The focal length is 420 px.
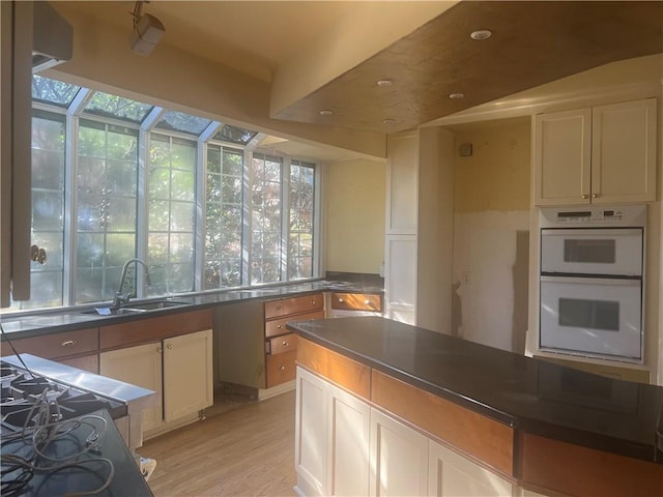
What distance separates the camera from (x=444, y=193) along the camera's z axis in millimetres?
3850

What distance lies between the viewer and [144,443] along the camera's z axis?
2871 millimetres

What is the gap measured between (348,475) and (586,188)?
221cm

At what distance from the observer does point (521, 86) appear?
89.8 inches

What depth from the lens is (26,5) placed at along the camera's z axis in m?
0.75

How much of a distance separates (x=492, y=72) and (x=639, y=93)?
3.69 ft

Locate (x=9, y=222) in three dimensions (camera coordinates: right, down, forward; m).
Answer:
(-0.57, -0.05, 0.74)

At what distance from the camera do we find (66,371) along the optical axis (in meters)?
1.53

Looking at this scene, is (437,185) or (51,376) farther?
(437,185)

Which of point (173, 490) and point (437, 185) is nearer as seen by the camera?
point (173, 490)

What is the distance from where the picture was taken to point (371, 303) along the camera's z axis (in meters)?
4.08

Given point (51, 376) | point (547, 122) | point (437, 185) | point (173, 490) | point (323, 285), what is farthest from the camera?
point (323, 285)

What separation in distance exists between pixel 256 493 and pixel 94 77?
2.34 metres

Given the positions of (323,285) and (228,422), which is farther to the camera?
(323,285)

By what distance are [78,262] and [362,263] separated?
2.84 metres

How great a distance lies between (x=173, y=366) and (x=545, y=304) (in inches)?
103

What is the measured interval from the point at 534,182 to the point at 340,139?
1575 millimetres

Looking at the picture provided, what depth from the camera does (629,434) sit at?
1021 mm

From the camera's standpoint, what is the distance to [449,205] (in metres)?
3.89

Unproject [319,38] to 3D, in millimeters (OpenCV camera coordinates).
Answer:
(-64, -1132, 2256)

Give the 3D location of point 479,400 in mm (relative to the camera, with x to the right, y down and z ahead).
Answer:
(440, 453, 1247)

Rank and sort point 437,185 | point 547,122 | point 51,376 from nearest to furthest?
point 51,376, point 547,122, point 437,185

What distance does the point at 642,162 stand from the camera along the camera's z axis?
2480mm
